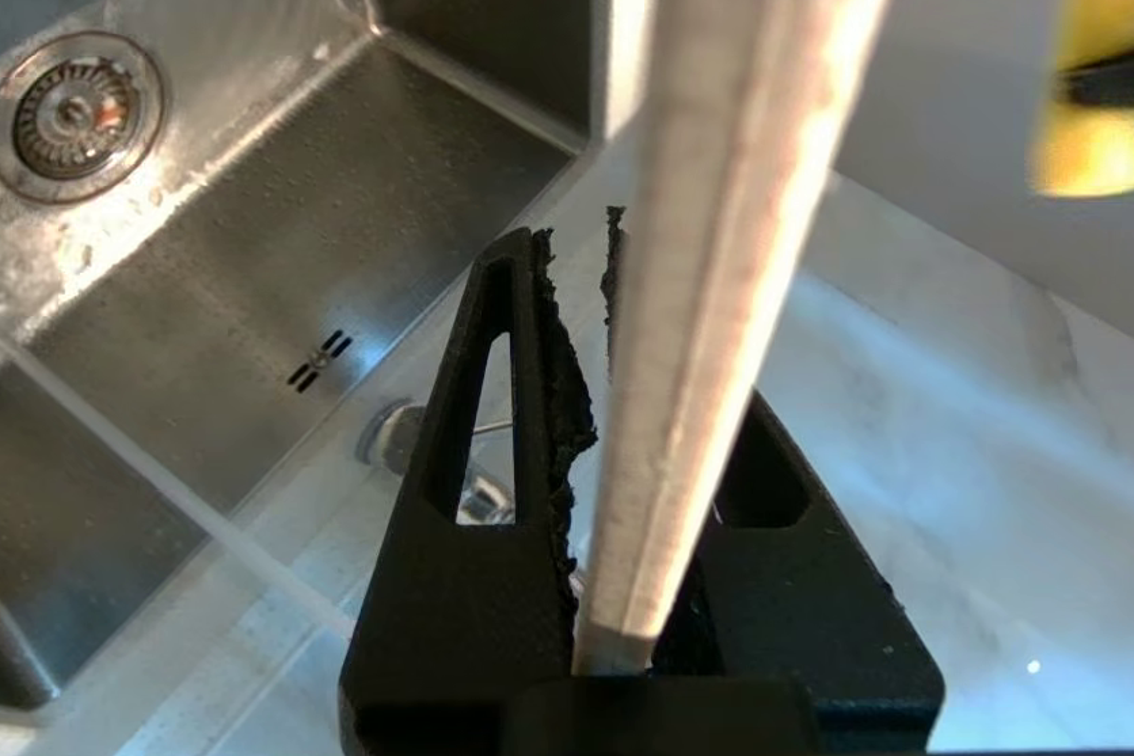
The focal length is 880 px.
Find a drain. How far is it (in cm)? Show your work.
Pixel: (73, 111)
Edges: (8, 184), (142, 50)
Size in pixels = √((142 - 8)² + (184 - 50)²) = 190 px
Physical size ≈ 11.5 cm
Distance from the camera = focal length × physical size / size in pixels = 880 × 11.5 / 190 = 53.3 cm
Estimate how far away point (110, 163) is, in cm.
57.4
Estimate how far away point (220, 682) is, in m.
0.559
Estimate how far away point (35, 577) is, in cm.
51.6
